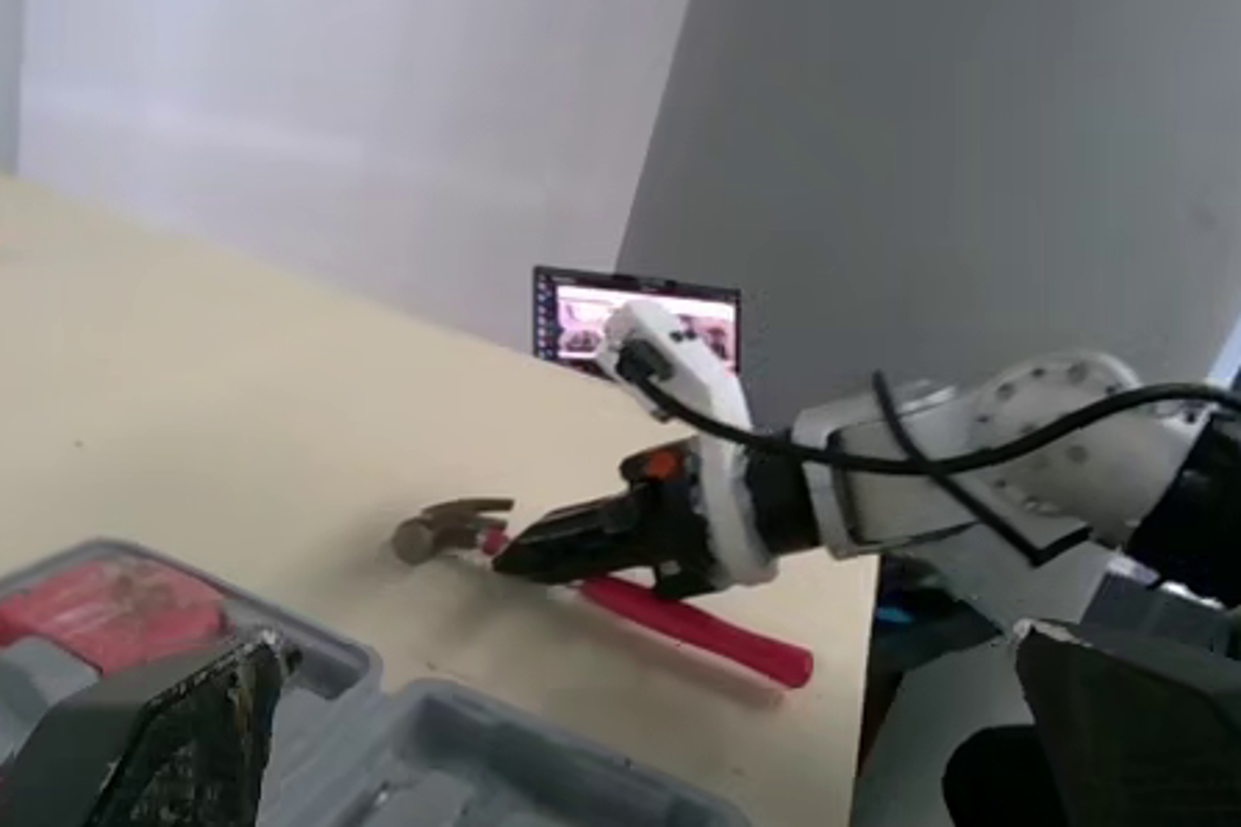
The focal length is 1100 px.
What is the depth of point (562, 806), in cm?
32.2
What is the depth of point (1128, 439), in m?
0.343
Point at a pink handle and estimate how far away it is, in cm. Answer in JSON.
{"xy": [778, 659], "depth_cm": 43.0}
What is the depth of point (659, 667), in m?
0.426
